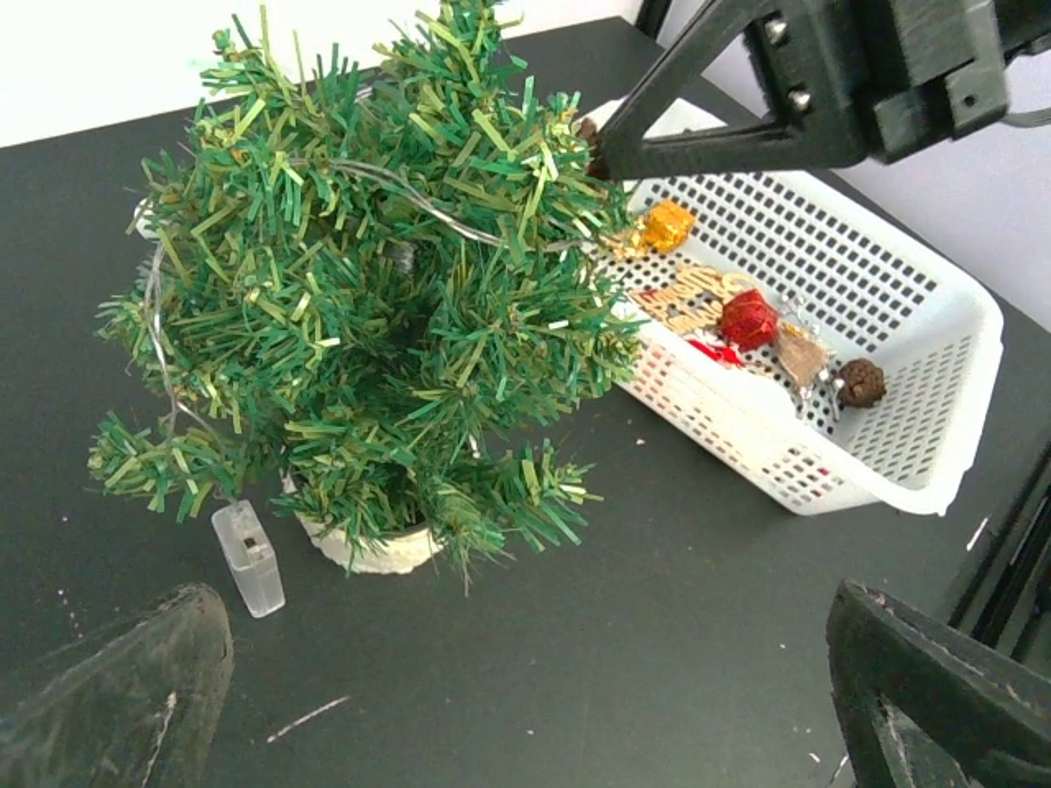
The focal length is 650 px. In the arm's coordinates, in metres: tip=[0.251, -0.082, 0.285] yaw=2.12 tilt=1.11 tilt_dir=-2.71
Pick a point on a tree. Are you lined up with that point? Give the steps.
Tree: pixel (370, 279)
Going straight down, the gripper lands: below the picture
Error right in the picture ≈ -0.044 m
Error up in the picture ≈ 0.141 m
Picture right, in the arm's axes = (cos(yaw), sin(yaw)) = (cos(2.12), sin(2.12)) = (-0.522, 0.853)
Picture up, in the arm's axes = (-sin(yaw), cos(yaw)) = (-0.853, -0.522)
Move = error right × picture right + error up × picture up = -0.044 × (-0.522, 0.853) + 0.141 × (-0.853, -0.522) = (-0.097, -0.111) m
Goal = tip + move = (0.251, -0.082) + (-0.097, -0.111) = (0.154, -0.193) m
Distance to move = √((-0.097)² + (-0.111)²) = 0.147 m
Lined up (within 0.02 m)? 0.147 ≥ 0.02, so no
